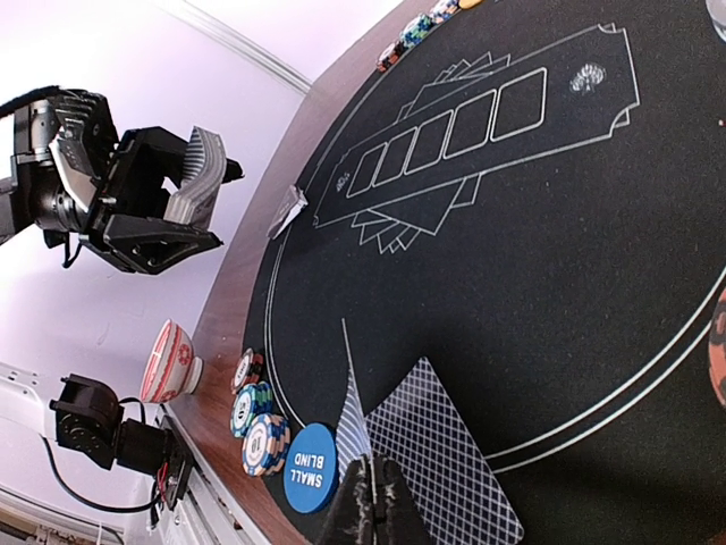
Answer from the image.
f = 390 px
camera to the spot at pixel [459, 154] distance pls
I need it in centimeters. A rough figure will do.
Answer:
20
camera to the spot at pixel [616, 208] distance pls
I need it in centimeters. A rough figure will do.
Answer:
11
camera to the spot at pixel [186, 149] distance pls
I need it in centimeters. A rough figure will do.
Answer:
25
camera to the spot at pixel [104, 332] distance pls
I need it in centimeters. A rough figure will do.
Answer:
54
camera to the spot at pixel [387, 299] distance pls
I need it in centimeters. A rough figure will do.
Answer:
20
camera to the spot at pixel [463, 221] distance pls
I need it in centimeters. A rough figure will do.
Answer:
18
